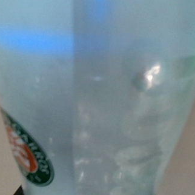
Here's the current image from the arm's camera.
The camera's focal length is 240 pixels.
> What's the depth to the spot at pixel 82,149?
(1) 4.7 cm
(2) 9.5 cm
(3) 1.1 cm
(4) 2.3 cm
2
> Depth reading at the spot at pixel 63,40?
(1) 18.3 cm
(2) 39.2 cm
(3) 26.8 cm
1
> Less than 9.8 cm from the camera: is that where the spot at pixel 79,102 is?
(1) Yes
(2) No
2
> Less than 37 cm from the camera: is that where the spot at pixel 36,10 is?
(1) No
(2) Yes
2
